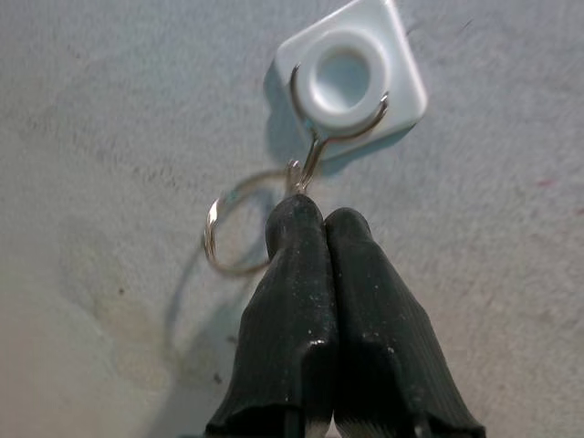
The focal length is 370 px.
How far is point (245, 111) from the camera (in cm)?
13.2
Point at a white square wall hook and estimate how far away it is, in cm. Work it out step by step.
Position in the image: (353, 58)
Edge pixels: (291, 100), (411, 52)
Size in pixels = √((411 - 291)² + (100 - 52)²) = 129 px
Actual size ≈ 3.8 cm
Distance from the camera = focal length × actual size / size in pixels = 370 × 3.8 / 129 = 10.9 cm
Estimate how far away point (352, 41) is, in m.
0.106
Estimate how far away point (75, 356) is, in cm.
20.6
